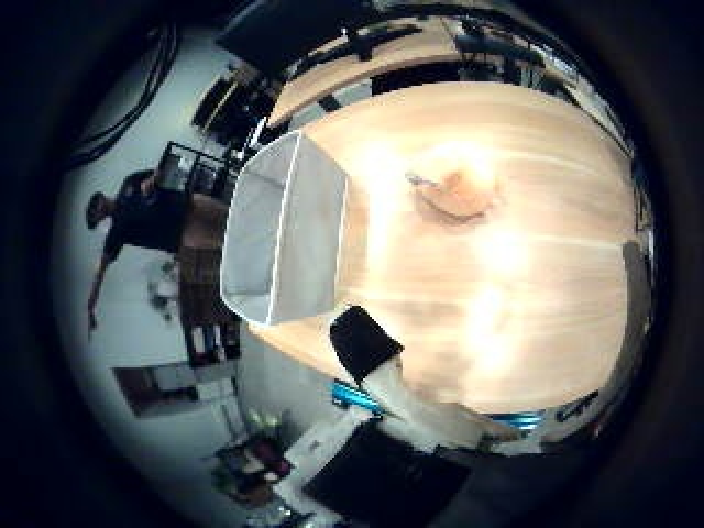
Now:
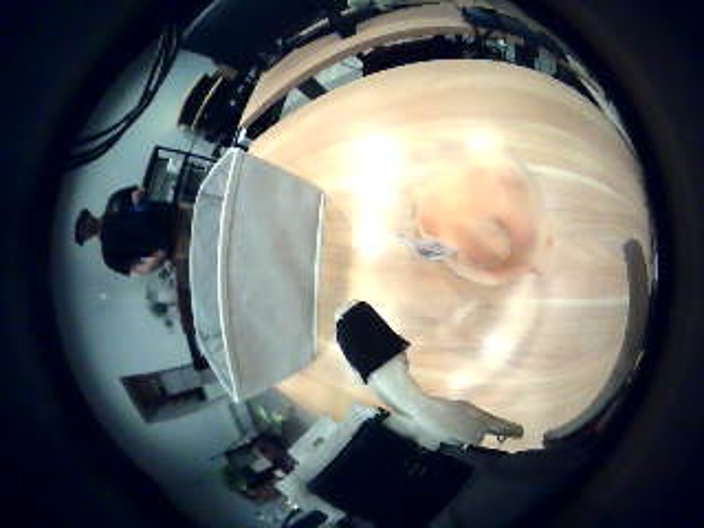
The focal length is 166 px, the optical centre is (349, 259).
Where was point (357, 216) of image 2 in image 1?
[373, 191]
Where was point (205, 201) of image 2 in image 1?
[248, 177]
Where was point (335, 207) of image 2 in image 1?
[356, 187]
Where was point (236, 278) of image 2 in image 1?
[293, 213]
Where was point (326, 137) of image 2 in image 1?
[348, 140]
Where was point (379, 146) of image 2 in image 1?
[388, 146]
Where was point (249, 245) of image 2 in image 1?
[303, 195]
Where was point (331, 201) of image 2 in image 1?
[353, 183]
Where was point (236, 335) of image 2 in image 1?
[285, 256]
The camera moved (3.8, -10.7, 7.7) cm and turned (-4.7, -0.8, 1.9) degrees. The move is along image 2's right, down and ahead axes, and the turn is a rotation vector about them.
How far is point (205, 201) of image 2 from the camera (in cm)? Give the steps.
In image 1: (248, 177)
Lens distortion: too large to triangulate
Depth by eye ≈ 26.7 cm
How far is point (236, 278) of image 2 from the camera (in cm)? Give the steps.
In image 1: (293, 213)
Lens distortion: too large to triangulate
Depth by eye ≈ 15.7 cm
